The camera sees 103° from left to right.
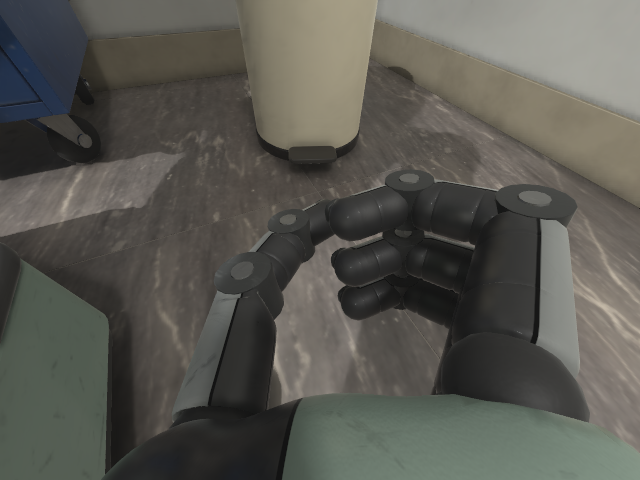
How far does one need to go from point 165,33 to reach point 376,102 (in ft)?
2.12

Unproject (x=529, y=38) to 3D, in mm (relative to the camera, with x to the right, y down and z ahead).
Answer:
(467, -450, 572)

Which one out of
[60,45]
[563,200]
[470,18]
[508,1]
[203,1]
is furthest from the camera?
[203,1]

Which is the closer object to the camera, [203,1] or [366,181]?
[366,181]

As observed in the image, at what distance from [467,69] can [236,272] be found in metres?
0.89

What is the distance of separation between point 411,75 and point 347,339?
3.036ft

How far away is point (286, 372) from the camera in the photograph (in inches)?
11.71

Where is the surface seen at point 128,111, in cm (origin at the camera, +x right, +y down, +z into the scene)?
(-51.5, -34.6, 69.0)

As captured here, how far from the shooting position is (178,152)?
0.57 m

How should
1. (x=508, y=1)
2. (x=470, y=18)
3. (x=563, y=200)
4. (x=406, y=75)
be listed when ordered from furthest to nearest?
(x=406, y=75) > (x=470, y=18) > (x=508, y=1) > (x=563, y=200)

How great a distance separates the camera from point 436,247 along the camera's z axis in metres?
0.09

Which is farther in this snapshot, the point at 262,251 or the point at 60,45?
the point at 60,45

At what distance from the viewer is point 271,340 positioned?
7.9 centimetres

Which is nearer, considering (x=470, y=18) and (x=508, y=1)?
(x=508, y=1)

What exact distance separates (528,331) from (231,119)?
2.516 ft

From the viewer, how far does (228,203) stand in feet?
1.56

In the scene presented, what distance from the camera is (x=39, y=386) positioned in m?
0.17

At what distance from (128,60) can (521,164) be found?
42.59 inches

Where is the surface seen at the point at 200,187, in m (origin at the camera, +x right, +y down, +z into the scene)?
(-0.233, -0.102, 0.500)

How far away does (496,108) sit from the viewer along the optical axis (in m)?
0.67

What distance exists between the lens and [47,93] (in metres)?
0.39

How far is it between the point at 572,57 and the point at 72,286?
0.98m

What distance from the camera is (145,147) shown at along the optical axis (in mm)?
583
